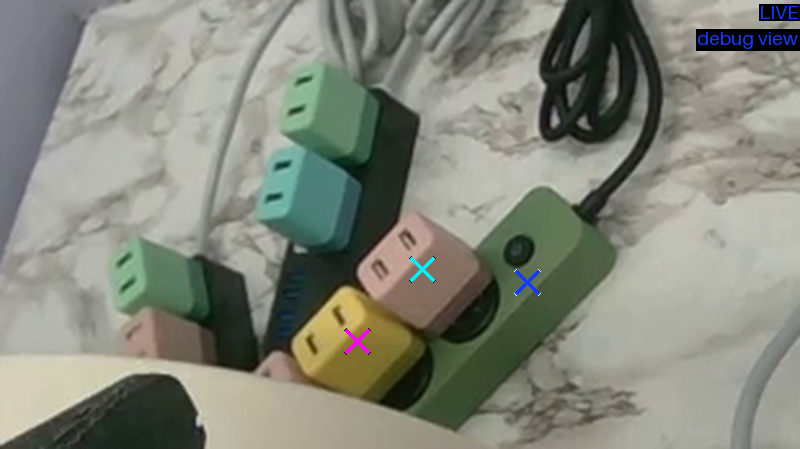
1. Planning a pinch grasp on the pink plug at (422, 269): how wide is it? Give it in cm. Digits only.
4.8
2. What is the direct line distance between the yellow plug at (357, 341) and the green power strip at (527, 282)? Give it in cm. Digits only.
8.0
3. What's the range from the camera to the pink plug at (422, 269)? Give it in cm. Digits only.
48.2
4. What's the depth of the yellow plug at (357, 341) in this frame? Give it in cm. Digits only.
48.9
